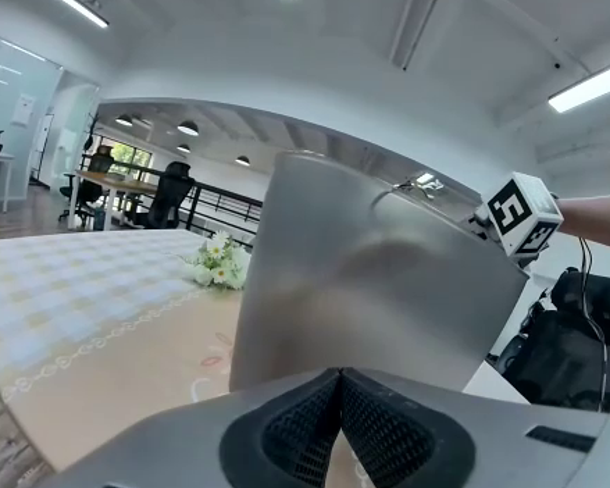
Query: Is point (520, 278) located more distant from the camera compared to point (389, 129)?
Result: no
Query: farther from camera: point (443, 270) or point (512, 164)?
Result: point (512, 164)
Query: Which is closer: point (364, 82), point (195, 316)?
Result: point (195, 316)
Query: What's the distance to point (168, 385) from the camera position in millimetres?
Result: 198 millimeters
